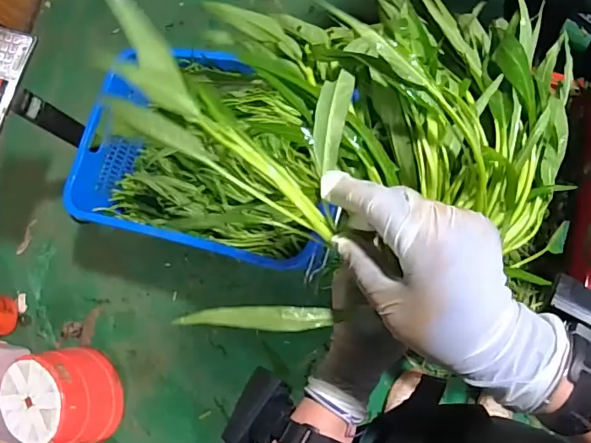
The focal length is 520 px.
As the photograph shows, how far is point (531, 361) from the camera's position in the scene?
0.817 ft

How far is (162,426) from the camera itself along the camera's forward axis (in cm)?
136.7

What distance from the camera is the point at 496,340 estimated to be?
0.822 ft

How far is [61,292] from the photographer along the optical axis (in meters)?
1.569

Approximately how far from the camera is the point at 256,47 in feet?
1.164

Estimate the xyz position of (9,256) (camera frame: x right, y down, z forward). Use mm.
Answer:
(-1045, 103, 1701)

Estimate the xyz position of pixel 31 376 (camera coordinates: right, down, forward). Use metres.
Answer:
(-0.714, 0.401, 1.228)

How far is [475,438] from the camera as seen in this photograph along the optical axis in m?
0.376

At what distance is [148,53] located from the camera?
0.318 metres

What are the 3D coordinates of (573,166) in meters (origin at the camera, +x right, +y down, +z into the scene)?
(0.587, -0.132, 0.989)

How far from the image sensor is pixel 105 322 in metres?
1.494

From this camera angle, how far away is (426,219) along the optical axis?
0.251 meters

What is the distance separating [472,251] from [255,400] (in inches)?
9.20
